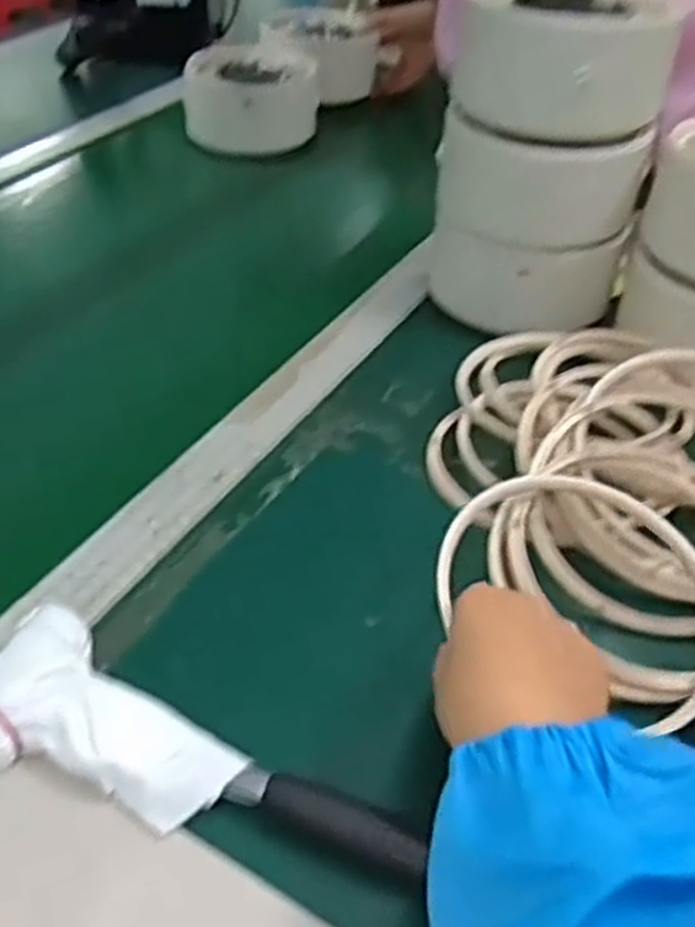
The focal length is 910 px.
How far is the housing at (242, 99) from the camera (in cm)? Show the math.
Edge pixels: (182, 99), (319, 99)
Physical size ≈ 14.8 cm
Size in pixels = 319 − 182 = 137 px
Distance from the camera = focal length × physical size / size in pixels = 910 × 14.8 / 137 = 98.3 cm
